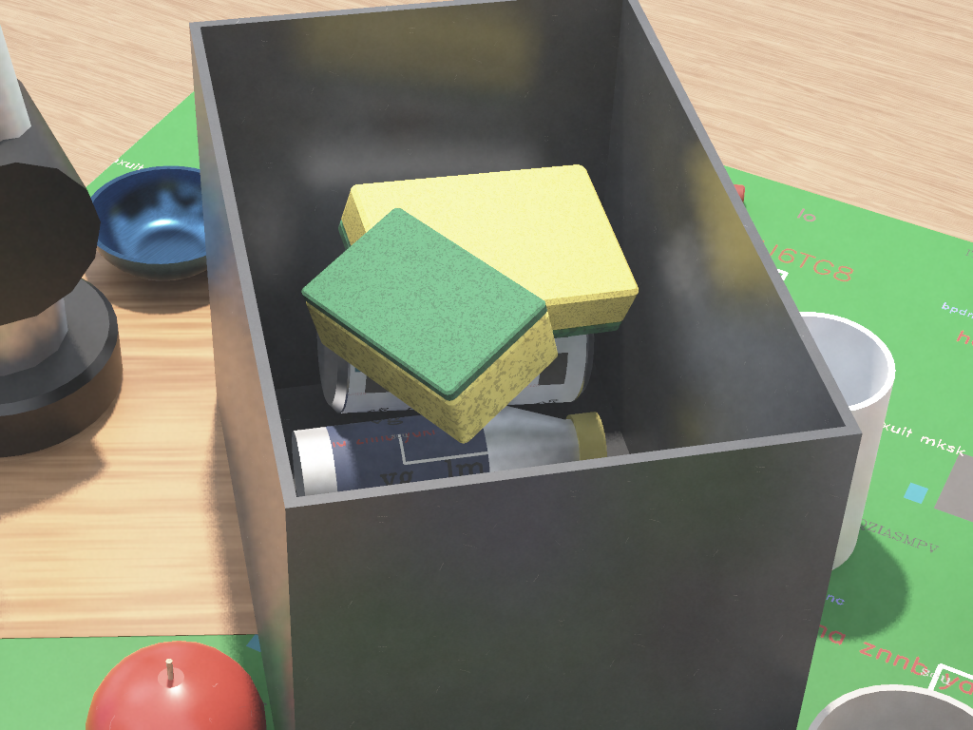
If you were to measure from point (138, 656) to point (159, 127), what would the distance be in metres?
0.466

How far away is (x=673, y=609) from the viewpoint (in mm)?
723

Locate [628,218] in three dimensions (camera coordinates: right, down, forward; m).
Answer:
(0.067, -0.069, 0.933)

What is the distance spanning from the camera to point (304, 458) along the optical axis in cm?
90.7

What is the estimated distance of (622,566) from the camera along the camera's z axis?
2.300ft

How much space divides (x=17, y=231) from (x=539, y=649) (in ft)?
1.091

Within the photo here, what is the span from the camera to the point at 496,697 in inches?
28.93

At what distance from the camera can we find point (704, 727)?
0.776 metres

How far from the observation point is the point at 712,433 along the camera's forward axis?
84.1 centimetres

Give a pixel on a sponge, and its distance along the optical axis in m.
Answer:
(431, 323), 0.765 m

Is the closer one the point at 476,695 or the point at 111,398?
the point at 476,695

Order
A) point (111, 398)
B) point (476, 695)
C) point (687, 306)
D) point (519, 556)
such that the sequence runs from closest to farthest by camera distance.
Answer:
point (519, 556)
point (476, 695)
point (687, 306)
point (111, 398)

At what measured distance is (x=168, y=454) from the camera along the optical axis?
3.200 ft

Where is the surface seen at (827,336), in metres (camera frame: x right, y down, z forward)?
(0.157, -0.013, 0.913)

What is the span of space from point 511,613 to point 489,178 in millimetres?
240

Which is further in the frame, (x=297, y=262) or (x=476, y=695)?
(x=297, y=262)

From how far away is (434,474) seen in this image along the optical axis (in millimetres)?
916
